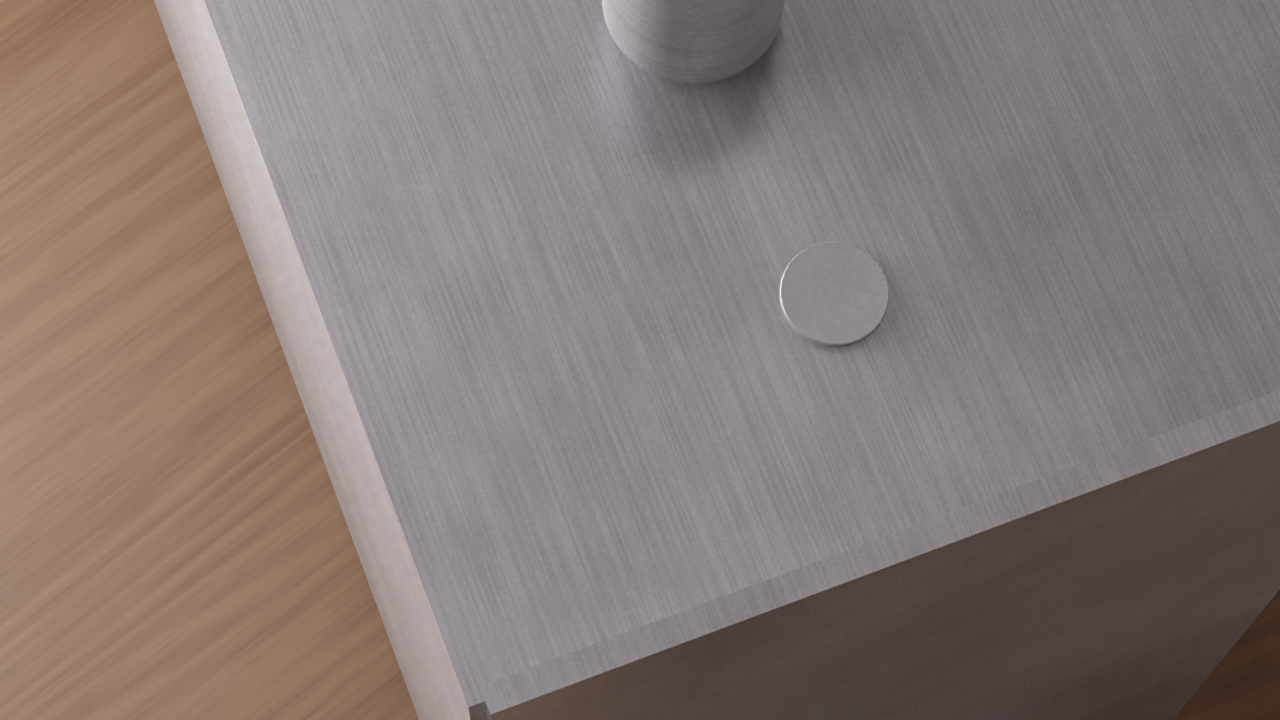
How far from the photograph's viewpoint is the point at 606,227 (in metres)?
0.663

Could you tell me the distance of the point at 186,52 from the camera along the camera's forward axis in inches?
36.43

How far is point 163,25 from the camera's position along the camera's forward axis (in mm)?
1067

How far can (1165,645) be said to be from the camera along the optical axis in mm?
862

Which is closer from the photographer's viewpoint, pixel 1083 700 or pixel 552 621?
pixel 552 621

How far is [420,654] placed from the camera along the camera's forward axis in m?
0.787

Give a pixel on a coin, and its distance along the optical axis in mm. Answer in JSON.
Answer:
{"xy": [834, 294], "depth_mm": 657}

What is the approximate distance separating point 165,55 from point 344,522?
0.171 metres

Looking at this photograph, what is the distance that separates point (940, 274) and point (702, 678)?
0.319ft

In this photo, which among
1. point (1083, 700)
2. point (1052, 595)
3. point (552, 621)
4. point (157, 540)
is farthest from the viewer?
point (157, 540)

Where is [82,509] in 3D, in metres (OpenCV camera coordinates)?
(-0.175, 0.047, 1.019)

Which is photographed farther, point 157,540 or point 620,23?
point 157,540

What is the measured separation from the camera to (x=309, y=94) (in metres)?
0.671

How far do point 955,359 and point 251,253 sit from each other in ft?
1.277

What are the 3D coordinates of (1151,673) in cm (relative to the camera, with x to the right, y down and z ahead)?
(14.1, 8.7, 89.8)

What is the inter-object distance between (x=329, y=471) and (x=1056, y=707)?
24.5cm

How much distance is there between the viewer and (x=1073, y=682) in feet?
2.828

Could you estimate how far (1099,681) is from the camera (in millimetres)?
877
